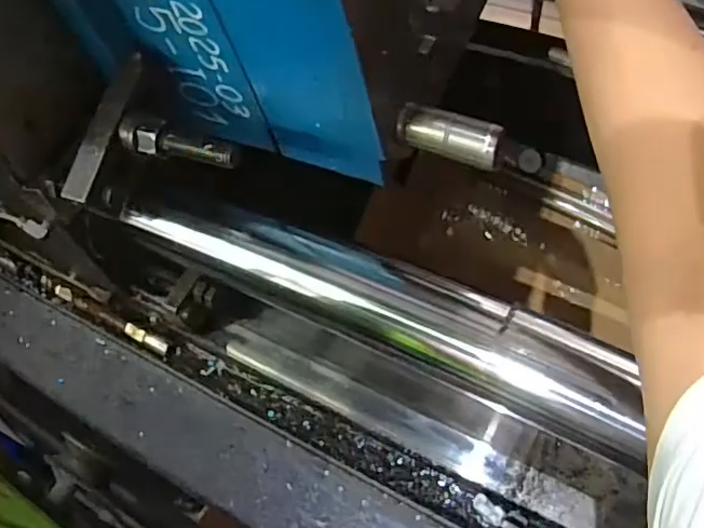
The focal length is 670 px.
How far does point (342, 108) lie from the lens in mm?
402

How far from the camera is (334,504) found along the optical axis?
51.1 centimetres

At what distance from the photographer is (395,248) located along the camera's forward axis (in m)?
0.905

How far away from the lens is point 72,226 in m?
0.475

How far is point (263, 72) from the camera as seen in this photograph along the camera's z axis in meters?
0.409

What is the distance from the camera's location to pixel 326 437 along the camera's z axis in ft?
1.764

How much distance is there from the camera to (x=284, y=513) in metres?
0.512

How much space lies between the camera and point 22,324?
654 mm

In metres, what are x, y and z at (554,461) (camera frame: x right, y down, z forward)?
(0.164, 0.145, 0.486)

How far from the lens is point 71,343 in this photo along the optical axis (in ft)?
2.064
